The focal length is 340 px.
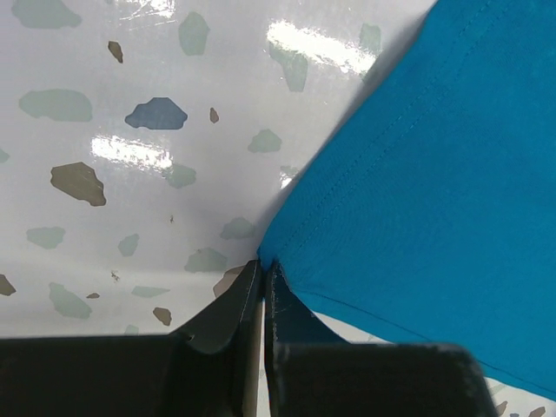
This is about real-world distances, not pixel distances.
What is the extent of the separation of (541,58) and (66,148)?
173 mm

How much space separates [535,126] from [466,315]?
0.354 feet

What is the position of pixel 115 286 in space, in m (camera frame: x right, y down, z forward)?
(-0.073, 0.032, 0.145)

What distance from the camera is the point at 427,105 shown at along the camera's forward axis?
0.127 m

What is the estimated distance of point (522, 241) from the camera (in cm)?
16.9

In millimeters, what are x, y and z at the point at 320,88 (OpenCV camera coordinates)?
(13, -43, 118)

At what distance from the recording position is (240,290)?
10.5 cm

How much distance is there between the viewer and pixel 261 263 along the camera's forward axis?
5.51 inches

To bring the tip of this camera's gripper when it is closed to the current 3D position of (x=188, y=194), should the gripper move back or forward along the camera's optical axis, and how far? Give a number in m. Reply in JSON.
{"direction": "back", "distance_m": 0.018}

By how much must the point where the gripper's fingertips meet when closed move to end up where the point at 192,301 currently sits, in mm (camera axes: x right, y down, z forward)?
(-34, 17, 7)

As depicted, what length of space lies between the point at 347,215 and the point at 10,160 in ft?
0.412

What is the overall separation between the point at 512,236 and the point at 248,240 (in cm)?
13.0

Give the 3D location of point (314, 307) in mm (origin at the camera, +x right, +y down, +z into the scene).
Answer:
(15, 47, 168)

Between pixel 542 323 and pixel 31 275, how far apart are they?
0.273 m

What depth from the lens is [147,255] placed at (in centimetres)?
14.0

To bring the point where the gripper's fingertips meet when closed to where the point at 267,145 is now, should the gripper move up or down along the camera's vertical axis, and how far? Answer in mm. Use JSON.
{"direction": "up", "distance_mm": 49}

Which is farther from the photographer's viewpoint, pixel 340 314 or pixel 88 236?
pixel 340 314

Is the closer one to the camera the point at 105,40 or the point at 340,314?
the point at 105,40

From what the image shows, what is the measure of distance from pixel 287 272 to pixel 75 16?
4.70 inches

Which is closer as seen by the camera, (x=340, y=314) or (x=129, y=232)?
(x=129, y=232)

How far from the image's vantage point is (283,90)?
117 millimetres

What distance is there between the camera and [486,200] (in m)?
0.153

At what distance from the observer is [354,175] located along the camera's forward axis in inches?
5.38

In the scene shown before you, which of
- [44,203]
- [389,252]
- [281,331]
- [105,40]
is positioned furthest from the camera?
[389,252]

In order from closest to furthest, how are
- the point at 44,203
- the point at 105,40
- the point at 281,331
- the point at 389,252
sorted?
the point at 281,331 < the point at 105,40 < the point at 44,203 < the point at 389,252

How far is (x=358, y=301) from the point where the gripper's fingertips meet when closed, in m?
0.055

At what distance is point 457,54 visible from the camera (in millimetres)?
119
